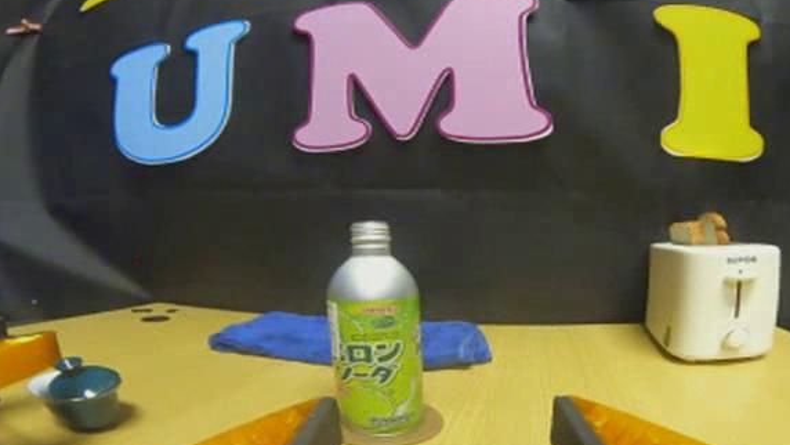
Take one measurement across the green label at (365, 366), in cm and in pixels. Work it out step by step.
Real size ≈ 6.1 cm
Endpoints: (334, 368), (420, 364)
Size in pixels = √((420 − 334)² + (368 − 364)²) = 86 px
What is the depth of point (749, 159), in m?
0.532
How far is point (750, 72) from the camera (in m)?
0.505
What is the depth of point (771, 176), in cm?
53.2
